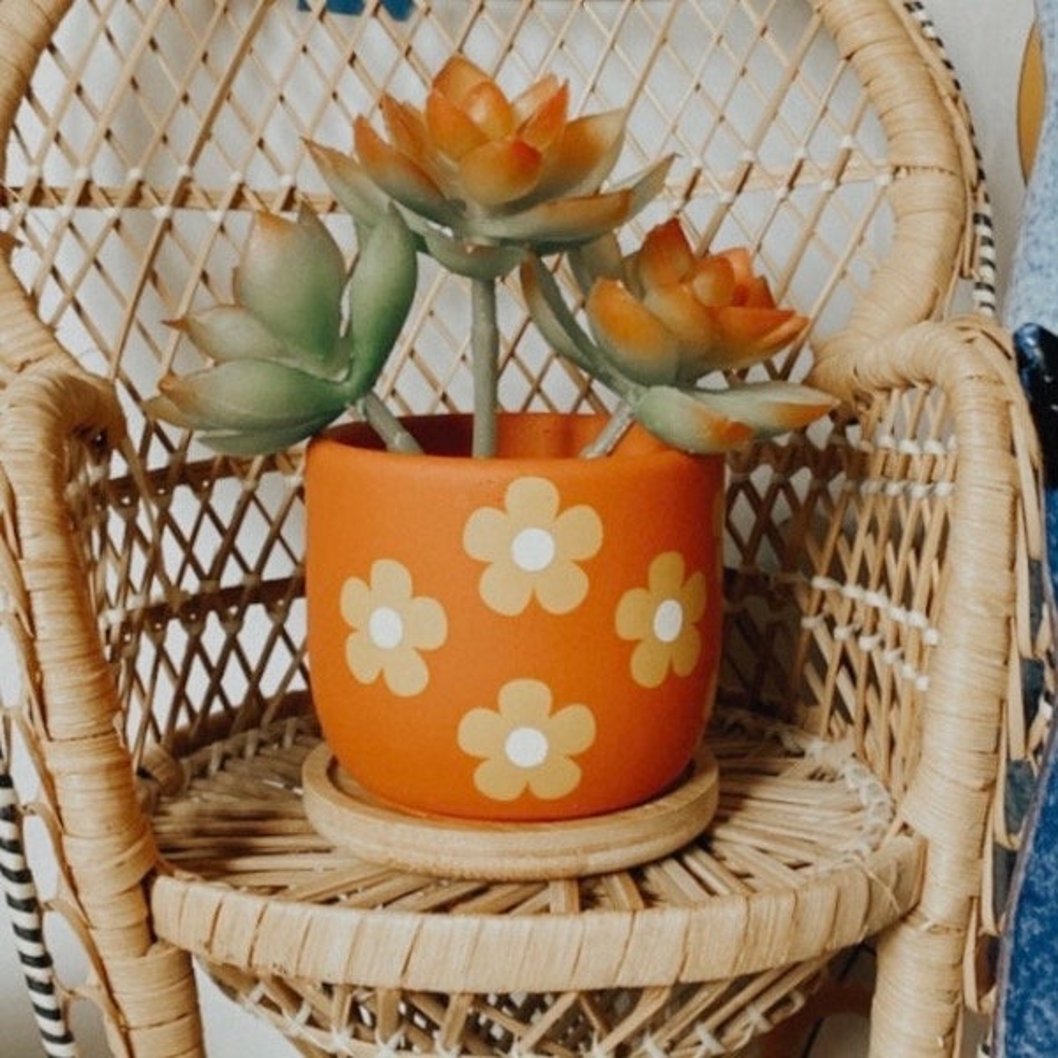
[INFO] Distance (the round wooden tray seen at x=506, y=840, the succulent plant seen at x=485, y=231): 17.7 cm
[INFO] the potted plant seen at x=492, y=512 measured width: 19.6 cm
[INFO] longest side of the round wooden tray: 11.5 cm
